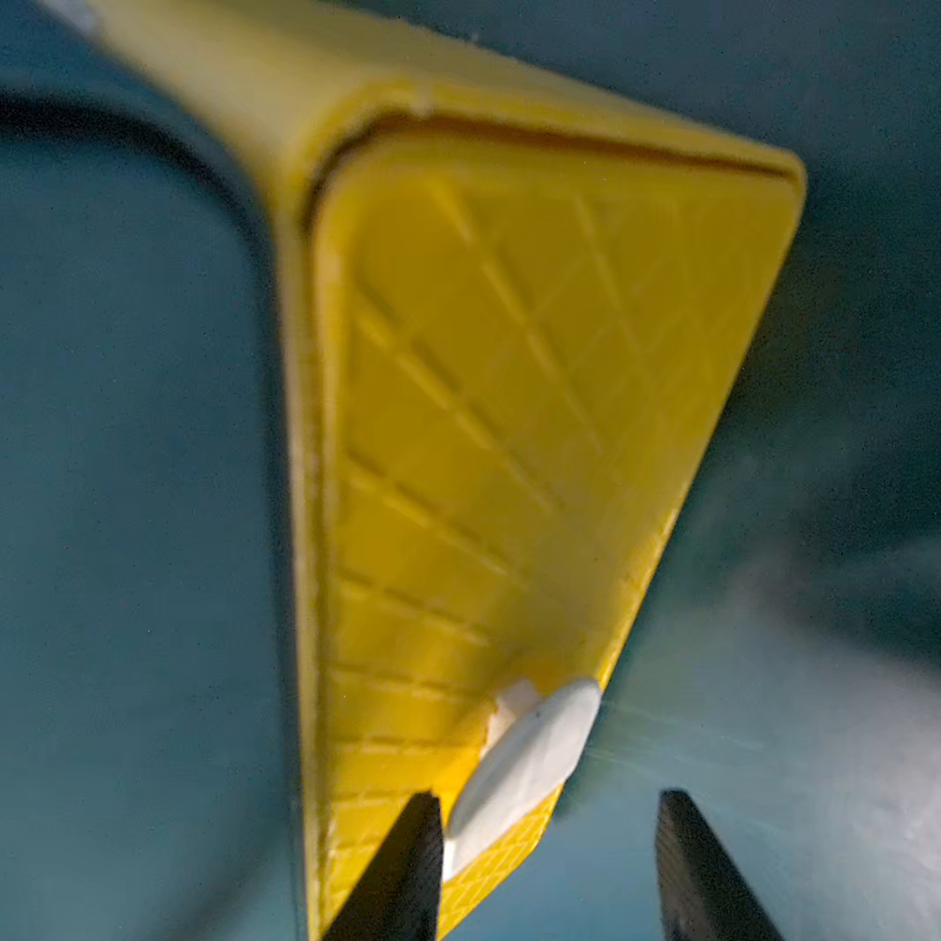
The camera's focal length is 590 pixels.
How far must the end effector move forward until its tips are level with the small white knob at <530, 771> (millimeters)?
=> About 12 mm along the axis.
